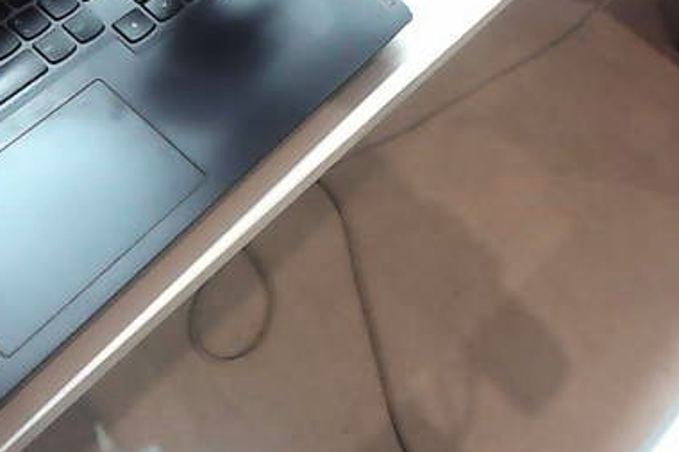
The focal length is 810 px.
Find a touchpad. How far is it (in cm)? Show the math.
Pixel: (33, 226)
Edges: (0, 154), (105, 271)
Size in the image = √((105 − 0)² + (271 − 154)²) = 157 px
Actual size ≈ 7.4 cm
Depth = focal length × actual size ÷ size in the image = 810 × 7.4 ÷ 157 = 38.2 cm
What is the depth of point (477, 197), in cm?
132.7
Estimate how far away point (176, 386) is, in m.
1.10
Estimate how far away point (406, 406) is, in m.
1.15
